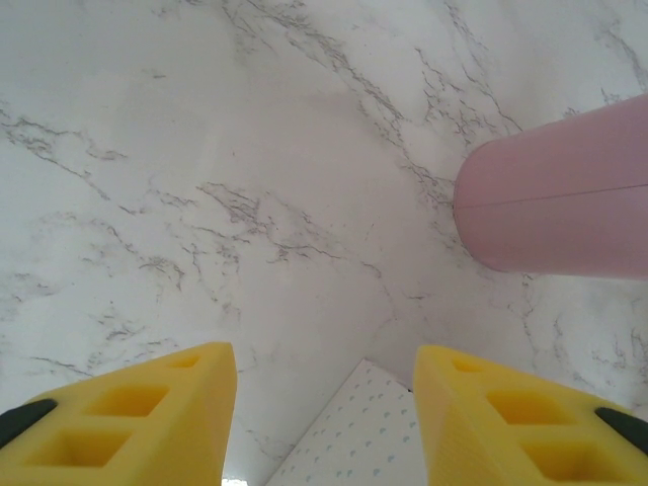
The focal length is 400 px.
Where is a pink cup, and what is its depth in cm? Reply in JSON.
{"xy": [553, 201], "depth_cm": 22.0}
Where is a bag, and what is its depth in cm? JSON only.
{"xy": [354, 440], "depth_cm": 21.2}
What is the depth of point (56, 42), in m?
0.207
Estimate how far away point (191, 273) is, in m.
0.230
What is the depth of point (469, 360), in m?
0.082
